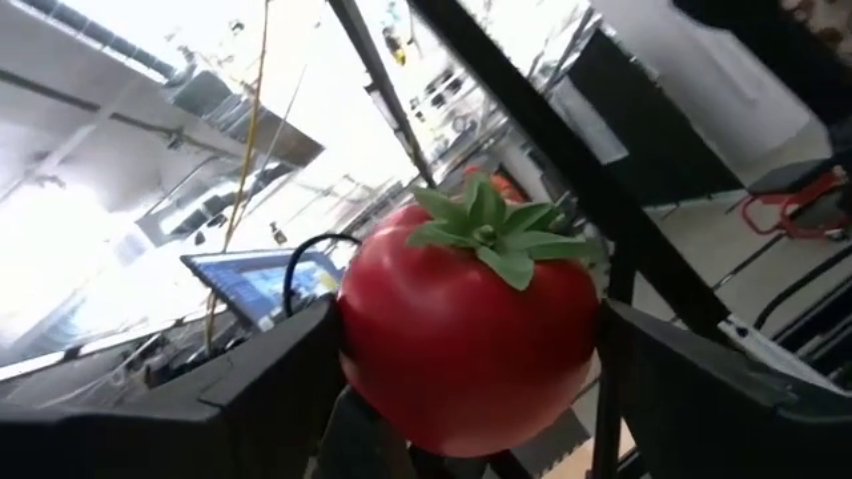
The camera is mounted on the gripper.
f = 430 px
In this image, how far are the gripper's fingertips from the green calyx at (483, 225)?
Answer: 2.5 cm
